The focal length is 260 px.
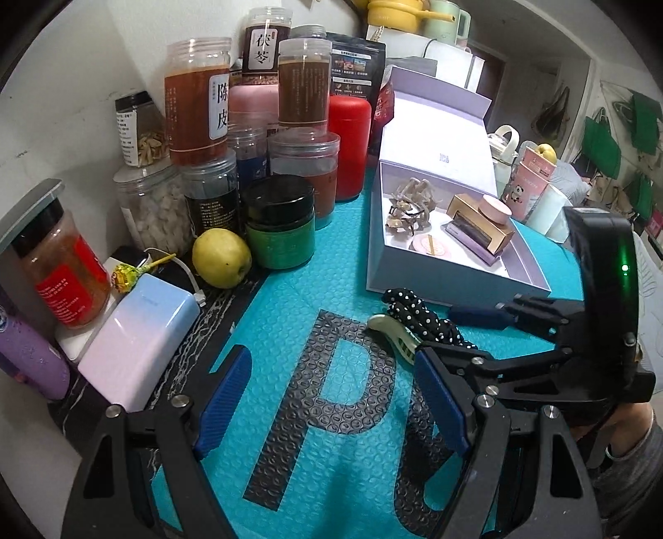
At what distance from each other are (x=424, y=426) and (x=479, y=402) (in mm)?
125

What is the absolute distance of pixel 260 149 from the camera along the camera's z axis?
0.811ft

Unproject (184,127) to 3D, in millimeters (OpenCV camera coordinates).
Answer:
(-121, -126, 157)

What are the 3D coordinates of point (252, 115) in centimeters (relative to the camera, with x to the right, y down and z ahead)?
(-9.2, -19.7, 24.8)

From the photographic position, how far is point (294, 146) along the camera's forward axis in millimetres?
238

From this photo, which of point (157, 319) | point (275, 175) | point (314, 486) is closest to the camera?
point (314, 486)

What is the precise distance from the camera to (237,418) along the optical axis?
0.510ft

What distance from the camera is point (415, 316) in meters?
0.192

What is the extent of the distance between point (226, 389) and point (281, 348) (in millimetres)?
118

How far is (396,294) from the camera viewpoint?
8.07 inches

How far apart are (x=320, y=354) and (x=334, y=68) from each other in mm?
419

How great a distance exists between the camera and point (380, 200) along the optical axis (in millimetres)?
278

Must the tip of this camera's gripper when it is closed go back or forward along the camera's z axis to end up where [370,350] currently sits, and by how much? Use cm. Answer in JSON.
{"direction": "forward", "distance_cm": 7.9}

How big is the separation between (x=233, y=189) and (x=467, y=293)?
0.856 ft

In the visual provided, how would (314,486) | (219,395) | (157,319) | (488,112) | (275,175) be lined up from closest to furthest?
(219,395)
(314,486)
(157,319)
(275,175)
(488,112)

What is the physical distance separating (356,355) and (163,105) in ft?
0.932

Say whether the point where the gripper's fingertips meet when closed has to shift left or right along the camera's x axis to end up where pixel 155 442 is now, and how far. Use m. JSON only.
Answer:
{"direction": "left", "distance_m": 0.056}

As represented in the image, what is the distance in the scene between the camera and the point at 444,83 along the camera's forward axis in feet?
1.187

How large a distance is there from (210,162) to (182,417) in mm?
207

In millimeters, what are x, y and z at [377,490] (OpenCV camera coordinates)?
(33, 145, 129)

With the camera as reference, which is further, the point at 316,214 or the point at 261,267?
the point at 316,214

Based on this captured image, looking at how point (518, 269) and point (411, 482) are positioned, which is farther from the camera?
point (518, 269)

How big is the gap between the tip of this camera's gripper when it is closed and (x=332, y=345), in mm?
80

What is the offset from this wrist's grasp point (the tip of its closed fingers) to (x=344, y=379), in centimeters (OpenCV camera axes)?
(1.1, 4.3, 5.8)

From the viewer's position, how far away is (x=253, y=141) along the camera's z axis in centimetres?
24.0

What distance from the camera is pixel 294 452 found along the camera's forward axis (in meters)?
0.143

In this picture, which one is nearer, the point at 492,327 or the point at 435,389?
the point at 435,389
